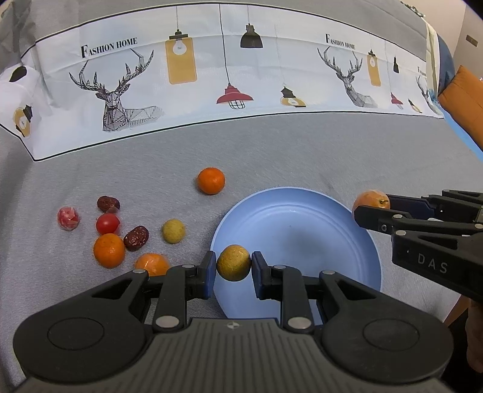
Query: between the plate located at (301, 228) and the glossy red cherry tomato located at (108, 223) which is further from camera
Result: plate
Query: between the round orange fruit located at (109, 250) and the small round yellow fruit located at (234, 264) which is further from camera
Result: round orange fruit
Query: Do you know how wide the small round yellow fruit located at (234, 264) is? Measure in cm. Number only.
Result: 2.2
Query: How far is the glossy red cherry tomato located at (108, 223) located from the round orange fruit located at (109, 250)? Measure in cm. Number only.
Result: 3.6
